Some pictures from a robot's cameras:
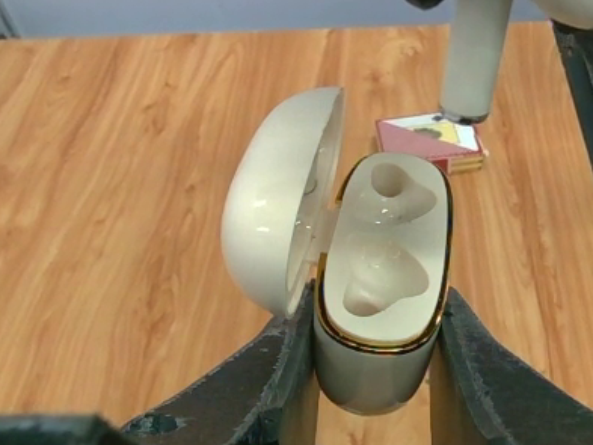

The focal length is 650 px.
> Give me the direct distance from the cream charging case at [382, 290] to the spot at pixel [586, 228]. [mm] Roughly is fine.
470
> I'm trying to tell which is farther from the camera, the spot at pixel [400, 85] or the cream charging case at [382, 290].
spot at pixel [400, 85]
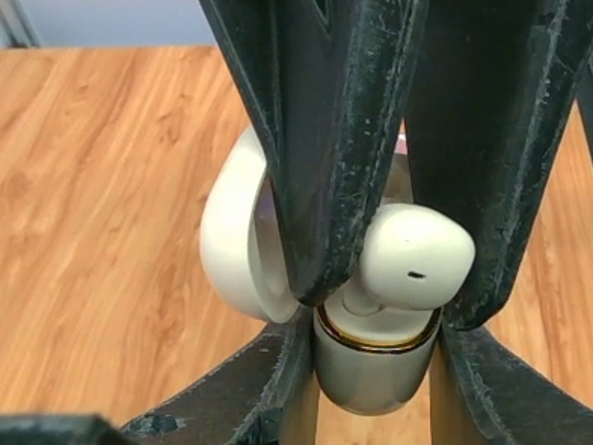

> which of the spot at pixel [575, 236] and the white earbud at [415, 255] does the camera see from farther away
spot at pixel [575, 236]
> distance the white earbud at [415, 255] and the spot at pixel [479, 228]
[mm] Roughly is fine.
15
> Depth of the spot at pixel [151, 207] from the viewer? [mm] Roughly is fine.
637
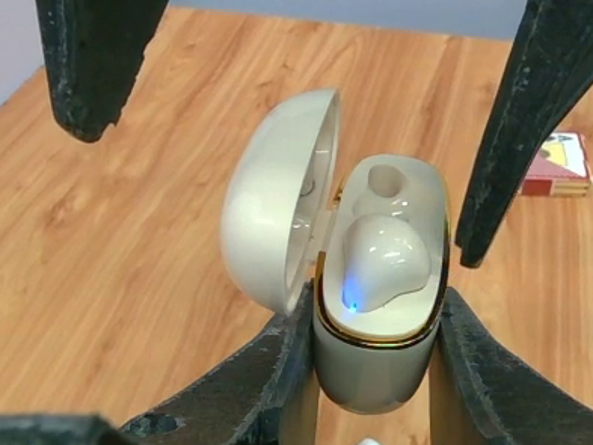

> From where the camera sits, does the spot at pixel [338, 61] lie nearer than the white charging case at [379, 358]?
No.
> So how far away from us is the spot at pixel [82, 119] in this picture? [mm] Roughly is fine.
133
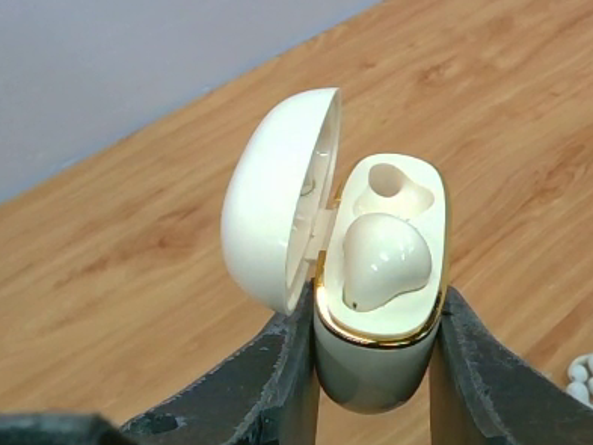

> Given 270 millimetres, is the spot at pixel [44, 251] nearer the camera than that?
No.
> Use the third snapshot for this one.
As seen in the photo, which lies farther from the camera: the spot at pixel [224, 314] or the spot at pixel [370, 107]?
spot at pixel [370, 107]
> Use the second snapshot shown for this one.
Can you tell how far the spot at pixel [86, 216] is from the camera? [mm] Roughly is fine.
640
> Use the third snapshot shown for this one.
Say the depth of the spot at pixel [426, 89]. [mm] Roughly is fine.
686
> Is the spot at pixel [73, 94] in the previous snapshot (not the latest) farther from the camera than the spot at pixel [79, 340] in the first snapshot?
No.
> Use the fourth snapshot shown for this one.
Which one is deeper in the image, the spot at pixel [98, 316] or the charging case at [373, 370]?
spot at pixel [98, 316]
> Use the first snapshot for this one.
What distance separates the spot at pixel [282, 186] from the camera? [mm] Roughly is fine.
105
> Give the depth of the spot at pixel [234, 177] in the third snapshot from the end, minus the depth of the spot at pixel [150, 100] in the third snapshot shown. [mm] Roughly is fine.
-611
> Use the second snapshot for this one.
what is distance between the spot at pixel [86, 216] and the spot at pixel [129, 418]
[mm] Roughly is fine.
223
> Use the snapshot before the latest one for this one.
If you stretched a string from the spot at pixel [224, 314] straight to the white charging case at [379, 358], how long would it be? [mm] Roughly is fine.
415
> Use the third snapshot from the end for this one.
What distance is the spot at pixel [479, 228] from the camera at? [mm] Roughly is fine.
97
